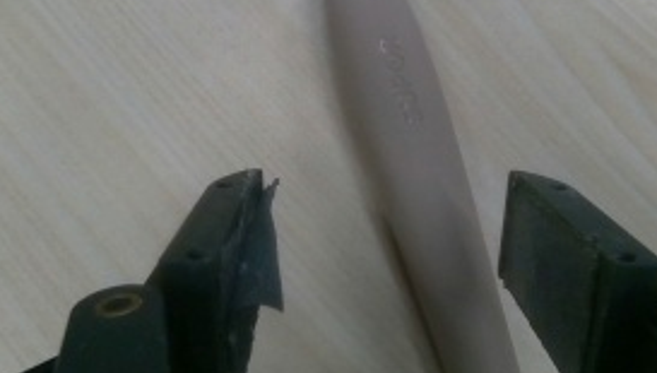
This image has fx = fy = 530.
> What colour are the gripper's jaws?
The gripper's jaws are black.
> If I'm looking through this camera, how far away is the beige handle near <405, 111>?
approx. 136 mm
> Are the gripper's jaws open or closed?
Open
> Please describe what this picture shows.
The picture shows a long, smooth object with raised lettering lying on a surface with a wood-grain pattern, between the two jaws of a gripper.
